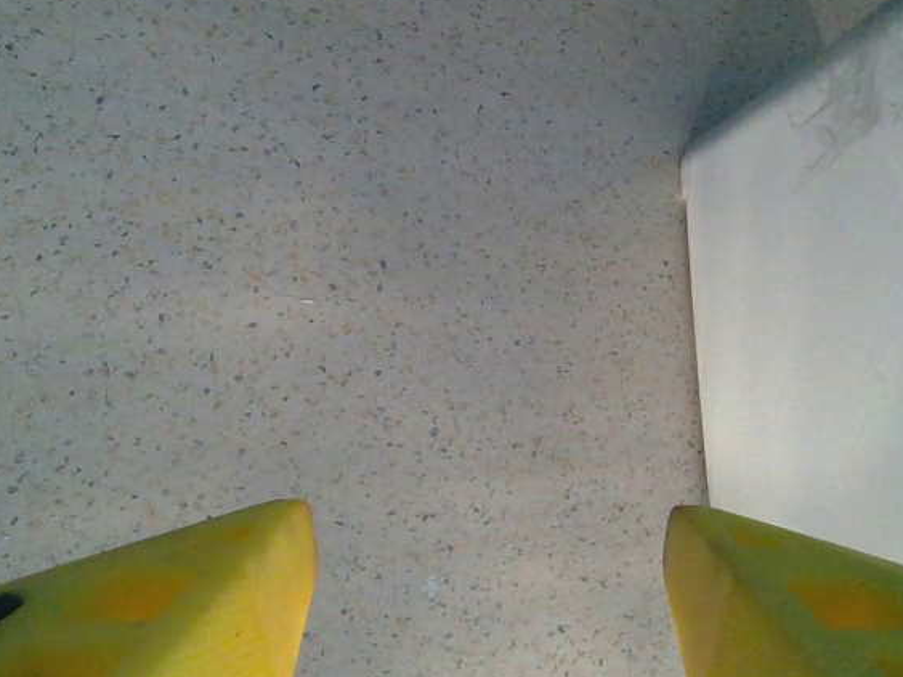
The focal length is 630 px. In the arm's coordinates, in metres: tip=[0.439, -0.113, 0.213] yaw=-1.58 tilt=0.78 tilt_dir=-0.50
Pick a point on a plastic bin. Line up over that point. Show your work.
Plastic bin: at (841, 196)
Going straight down, the gripper lands at: (297, 468)
Offset right in the image ≈ 0.210 m
Offset up in the image ≈ 0.118 m
Image right, in the arm's axes = (cos(yaw), sin(yaw)) = (cos(-1.58), sin(-1.58)) = (-0.009, -1.000)
Image up, in the arm's axes = (-sin(yaw), cos(yaw)) = (1.000, -0.009)
Move = offset right × image right + offset up × image up = 0.210 × (-0.009, -1.000) + 0.118 × (1.000, -0.009) = (0.116, -0.211) m
Target = tip + move = (0.439, -0.113) + (0.116, -0.211) = (0.555, -0.324) m
Distance to move = √(0.116² + (-0.211)²) = 0.241 m
Lined up to begin with (within 0.02 m)? 0.241 ≥ 0.02, so no
